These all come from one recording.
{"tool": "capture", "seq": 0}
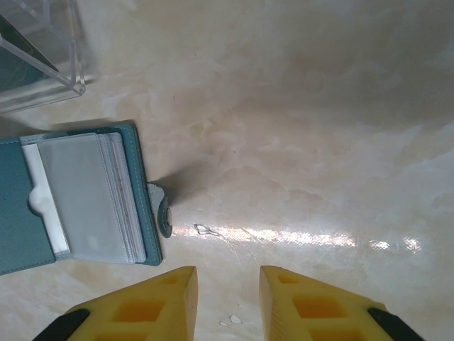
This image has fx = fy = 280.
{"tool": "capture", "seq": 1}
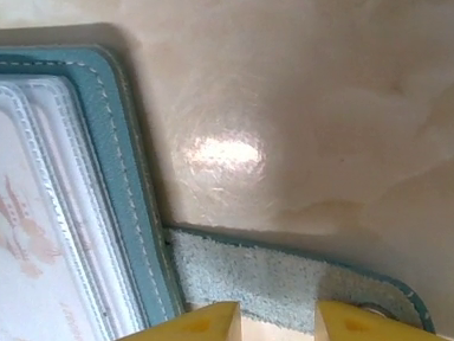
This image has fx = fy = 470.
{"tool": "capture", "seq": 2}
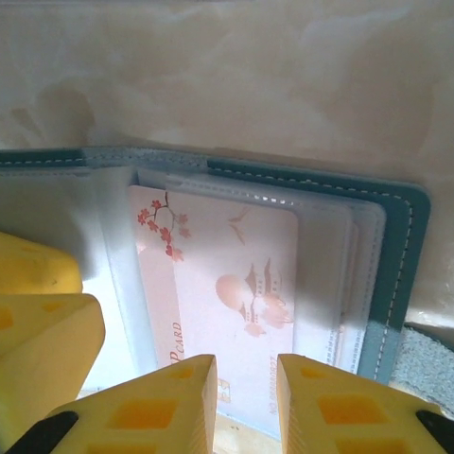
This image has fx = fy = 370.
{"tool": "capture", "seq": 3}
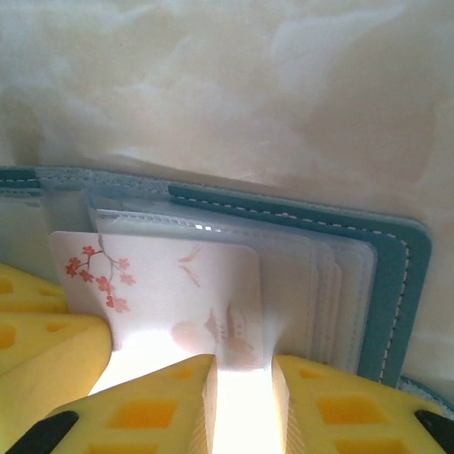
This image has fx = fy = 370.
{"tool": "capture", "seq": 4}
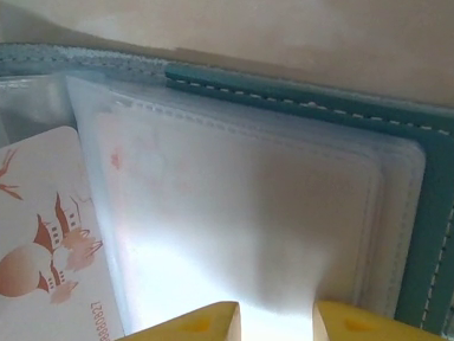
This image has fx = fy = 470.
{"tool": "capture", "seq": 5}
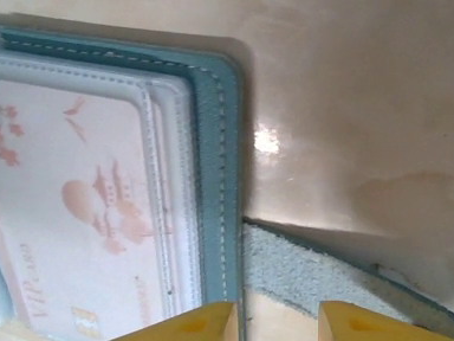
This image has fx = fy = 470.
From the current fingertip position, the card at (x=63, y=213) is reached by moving 5.4 centimeters left, 0.6 centimeters up and 3.0 centimeters forward.
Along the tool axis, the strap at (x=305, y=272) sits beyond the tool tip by 1.9 centimeters.
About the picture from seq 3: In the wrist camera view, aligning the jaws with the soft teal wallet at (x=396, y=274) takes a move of 3.0 centimeters right and 3.1 centimeters up.
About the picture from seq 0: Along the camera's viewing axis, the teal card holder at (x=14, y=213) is 21.2 centimeters out.
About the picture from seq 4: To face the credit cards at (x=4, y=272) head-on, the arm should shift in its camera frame up.
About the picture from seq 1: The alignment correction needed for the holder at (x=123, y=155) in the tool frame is 3.0 centimeters left and 3.2 centimeters up.
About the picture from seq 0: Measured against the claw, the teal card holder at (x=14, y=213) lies left.
